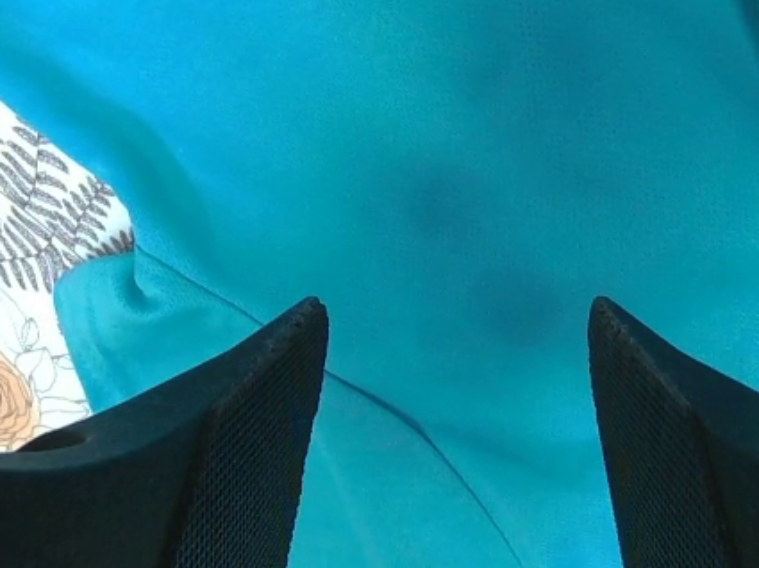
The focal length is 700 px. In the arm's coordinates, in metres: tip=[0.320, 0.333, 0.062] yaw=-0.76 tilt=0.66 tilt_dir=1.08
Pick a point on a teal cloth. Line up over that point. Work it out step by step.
Teal cloth: at (454, 65)
Where the gripper would land: (488, 258)
Error right in the image ≈ -0.009 m
Error up in the image ≈ 0.051 m
Image right, in the arm's axes = (cos(yaw), sin(yaw)) = (cos(-0.76), sin(-0.76)) = (0.725, -0.689)
Image up, in the arm's axes = (-sin(yaw), cos(yaw)) = (0.689, 0.725)
Move = error right × image right + error up × image up = -0.009 × (0.725, -0.689) + 0.051 × (0.689, 0.725) = (0.029, 0.043) m
Goal = tip + move = (0.320, 0.333) + (0.029, 0.043) = (0.349, 0.376) m
Distance to move = √(0.029² + 0.043²) = 0.052 m
Already lined up (within 0.02 m)? 0.052 ≥ 0.02, so no
